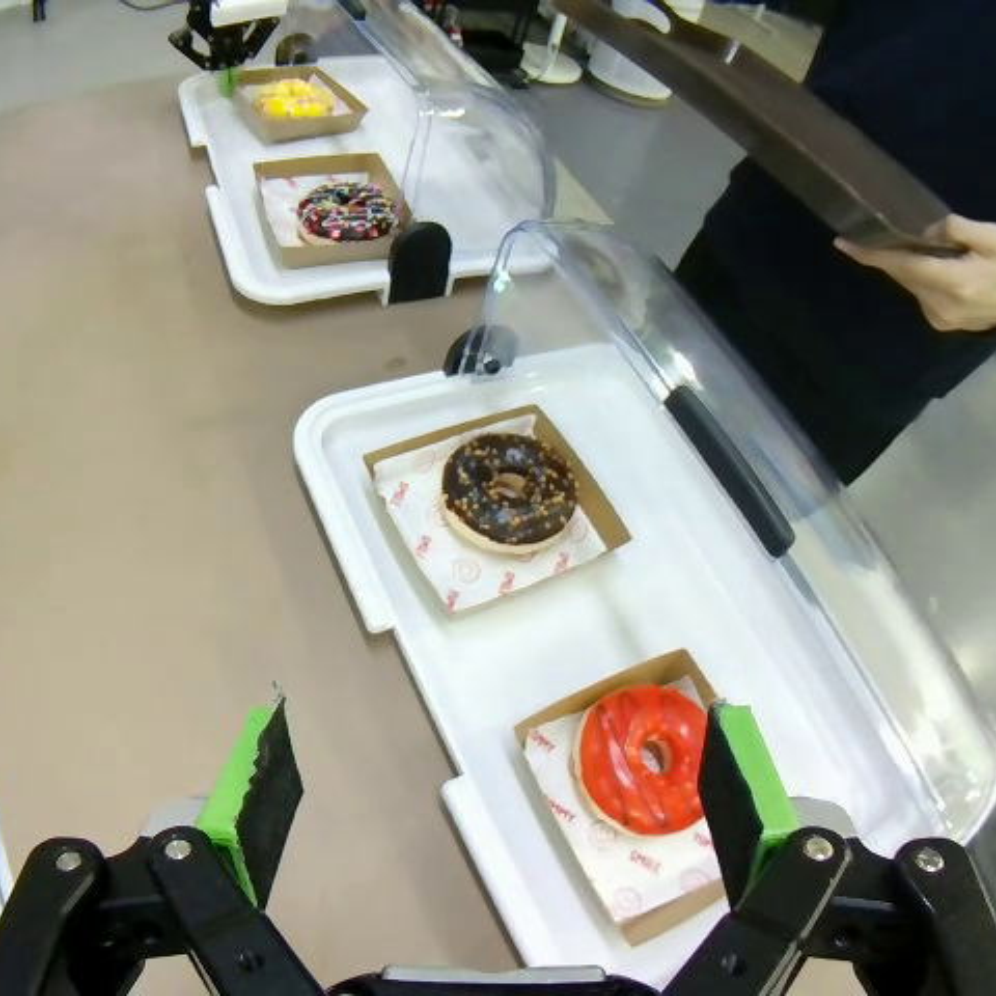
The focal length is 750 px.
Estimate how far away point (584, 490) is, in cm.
52.4
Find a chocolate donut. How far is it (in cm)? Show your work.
Pixel: (511, 488)
Edge pixels: (445, 493), (575, 493)
Span in the image = 575 - 445 = 130 px
Actual span: about 9.0 cm
Depth = focal length * actual span / span in the image = 750 * 9.0 / 130 = 51.9 cm
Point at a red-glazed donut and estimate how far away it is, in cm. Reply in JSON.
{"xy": [650, 721], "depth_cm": 42.4}
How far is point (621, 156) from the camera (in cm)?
263.8
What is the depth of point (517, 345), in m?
0.56
